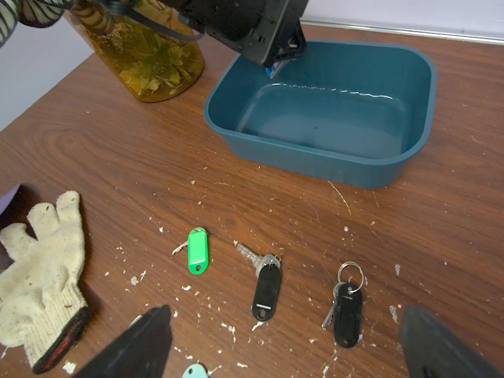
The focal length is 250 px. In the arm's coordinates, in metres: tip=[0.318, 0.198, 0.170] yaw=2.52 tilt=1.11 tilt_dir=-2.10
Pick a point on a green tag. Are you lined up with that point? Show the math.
Green tag: pixel (199, 236)
Going straight down, the gripper lands at: (308, 354)
Gap right in the image ≈ -0.118 m
Gap up in the image ≈ 0.108 m
Image right, in the arm's axes = (cos(yaw), sin(yaw)) = (cos(2.52), sin(2.52)) = (-0.813, 0.582)
Image up, in the arm's axes = (-sin(yaw), cos(yaw)) = (-0.582, -0.813)
Move = gap right · image right + gap up · image up = -0.118 · (-0.813, 0.582) + 0.108 · (-0.582, -0.813) = (0.033, -0.156) m
Goal = tip + move = (0.318, 0.198) + (0.033, -0.156) = (0.351, 0.042) m
Distance to move = √(0.033² + (-0.156)²) = 0.159 m
Lined up (within 0.02 m)? 0.159 ≥ 0.02, so no
